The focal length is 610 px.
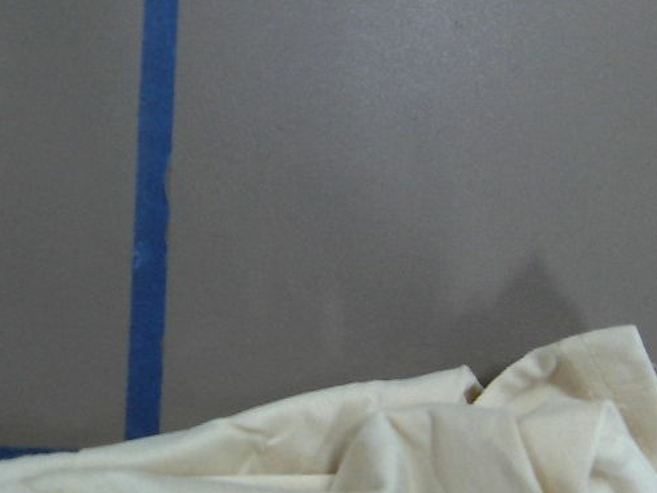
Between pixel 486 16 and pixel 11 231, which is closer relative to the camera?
pixel 11 231

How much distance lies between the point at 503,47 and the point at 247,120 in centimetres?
8.3

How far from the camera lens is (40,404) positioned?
16.8 centimetres

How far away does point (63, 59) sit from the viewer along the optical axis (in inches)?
6.83

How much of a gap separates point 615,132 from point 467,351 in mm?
84

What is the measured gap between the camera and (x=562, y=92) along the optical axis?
0.197 metres

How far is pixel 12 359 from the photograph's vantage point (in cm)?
16.7

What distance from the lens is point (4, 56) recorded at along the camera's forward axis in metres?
0.171

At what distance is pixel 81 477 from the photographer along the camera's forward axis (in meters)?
0.158

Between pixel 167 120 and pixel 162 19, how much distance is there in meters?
0.030

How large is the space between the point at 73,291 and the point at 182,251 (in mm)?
33

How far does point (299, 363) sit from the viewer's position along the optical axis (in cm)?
18.0

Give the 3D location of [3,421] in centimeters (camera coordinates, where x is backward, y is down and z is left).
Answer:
(-16.6, 4.9, 9.1)

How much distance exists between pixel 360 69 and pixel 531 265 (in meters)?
0.080

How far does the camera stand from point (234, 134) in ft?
0.591

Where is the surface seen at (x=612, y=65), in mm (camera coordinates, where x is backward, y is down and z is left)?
(-200, -57, -90)

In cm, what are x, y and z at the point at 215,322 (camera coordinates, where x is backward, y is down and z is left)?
(-17.7, 2.2, 3.3)

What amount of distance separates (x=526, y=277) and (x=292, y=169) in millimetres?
79

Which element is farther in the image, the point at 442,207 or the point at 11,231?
the point at 442,207

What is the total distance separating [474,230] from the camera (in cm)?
19.1
